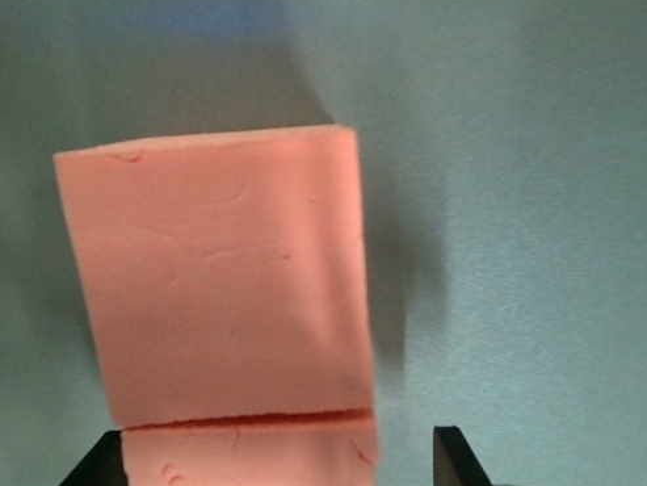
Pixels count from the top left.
What is the depth separation between pixel [126, 468] and pixel [390, 280], the farther of the two (inches)? Reply in plain English. Depth difference is 2.1 inches.
What is the depth separation between pixel [160, 457] and pixel [80, 382], the farther of the two (inches)? Reply in plain English. Depth difference is 2.5 inches.
What is the depth separation between pixel [297, 163] and pixel [231, 120], the farther of the two (inches)? Reply in plain English. Depth difference is 2.3 inches.
Check: pixel [512, 198] nearer than 14 inches to camera? Yes
Distance, pixel [297, 163] to pixel [512, 198] (inches)? Reply in plain English. They're about 3.6 inches apart.
